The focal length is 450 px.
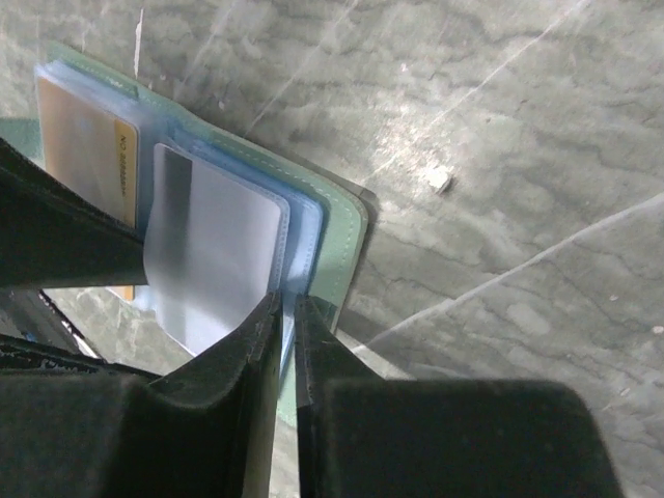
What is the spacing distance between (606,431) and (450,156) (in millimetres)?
77

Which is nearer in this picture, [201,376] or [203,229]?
[201,376]

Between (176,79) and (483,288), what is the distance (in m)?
0.12

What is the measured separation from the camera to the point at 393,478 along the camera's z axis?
2.9 cm

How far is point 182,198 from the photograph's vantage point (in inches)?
6.04

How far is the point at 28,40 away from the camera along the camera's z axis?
0.19 m

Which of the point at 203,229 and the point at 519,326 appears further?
the point at 203,229

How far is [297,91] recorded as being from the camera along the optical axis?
126mm

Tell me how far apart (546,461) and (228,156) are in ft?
0.43

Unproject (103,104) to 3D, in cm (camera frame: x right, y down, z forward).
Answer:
(-8.3, -5.2, 15.7)

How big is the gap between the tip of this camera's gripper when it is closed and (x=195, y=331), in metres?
0.06

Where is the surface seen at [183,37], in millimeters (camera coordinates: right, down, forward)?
(-48, -68, 141)

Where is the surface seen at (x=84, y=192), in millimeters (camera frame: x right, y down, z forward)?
(-104, -24, 181)

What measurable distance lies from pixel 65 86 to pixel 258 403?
5.92 inches

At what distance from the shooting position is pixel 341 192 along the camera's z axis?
0.426 feet

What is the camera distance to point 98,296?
0.25 metres

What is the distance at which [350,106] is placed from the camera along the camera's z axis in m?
0.12

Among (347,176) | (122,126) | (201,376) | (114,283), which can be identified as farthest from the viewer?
(114,283)

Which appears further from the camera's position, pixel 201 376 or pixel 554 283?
pixel 554 283

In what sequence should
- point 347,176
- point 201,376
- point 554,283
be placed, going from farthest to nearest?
point 347,176
point 554,283
point 201,376

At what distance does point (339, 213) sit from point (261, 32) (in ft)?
0.18

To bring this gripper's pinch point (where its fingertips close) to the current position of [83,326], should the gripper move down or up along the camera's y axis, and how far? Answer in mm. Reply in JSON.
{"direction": "down", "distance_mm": 32}

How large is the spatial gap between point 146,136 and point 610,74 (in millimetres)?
133

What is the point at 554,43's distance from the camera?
0.294 ft

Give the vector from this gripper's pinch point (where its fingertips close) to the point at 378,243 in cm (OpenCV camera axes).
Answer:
(2.8, -2.0, -1.9)

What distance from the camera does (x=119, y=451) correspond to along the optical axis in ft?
0.10

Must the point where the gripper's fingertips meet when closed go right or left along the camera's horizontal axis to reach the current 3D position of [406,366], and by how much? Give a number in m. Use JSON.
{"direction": "right", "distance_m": 0.038}
